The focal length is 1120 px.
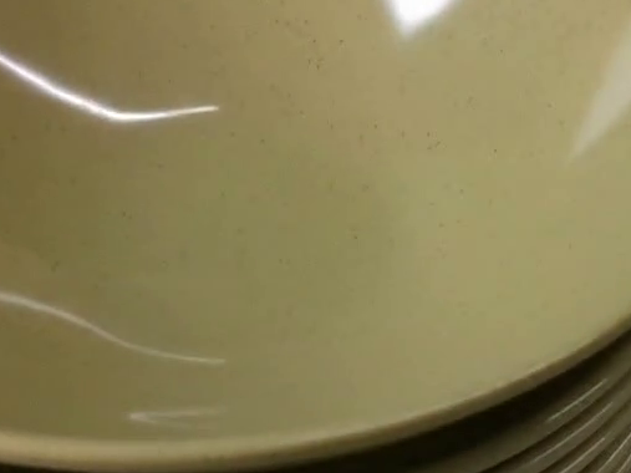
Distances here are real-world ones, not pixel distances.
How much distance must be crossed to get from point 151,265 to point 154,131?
4.3cm

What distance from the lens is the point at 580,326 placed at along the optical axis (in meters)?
0.18

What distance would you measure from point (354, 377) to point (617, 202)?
0.07 metres

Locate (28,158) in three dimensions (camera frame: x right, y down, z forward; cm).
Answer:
(-7.3, -2.0, 30.1)

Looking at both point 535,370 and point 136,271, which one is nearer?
point 535,370

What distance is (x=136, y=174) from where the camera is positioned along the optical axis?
310mm

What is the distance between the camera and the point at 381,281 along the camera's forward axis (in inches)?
11.19

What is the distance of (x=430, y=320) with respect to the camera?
264 mm

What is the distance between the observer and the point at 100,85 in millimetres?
318

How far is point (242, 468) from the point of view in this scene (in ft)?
0.58

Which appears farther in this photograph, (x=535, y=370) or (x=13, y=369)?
(x=13, y=369)

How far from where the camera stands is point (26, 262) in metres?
0.29

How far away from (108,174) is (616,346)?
160 mm

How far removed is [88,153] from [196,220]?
0.03 m

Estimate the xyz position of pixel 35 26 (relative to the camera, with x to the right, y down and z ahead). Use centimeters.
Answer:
(-7.4, -5.6, 31.2)

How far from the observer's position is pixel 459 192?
11.27 inches

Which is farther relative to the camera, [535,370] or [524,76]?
[524,76]

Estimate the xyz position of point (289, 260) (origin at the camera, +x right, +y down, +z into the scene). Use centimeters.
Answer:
(-0.7, 0.6, 29.5)

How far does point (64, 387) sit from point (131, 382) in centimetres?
1.5

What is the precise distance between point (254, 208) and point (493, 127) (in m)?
0.07

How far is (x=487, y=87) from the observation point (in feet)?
0.96
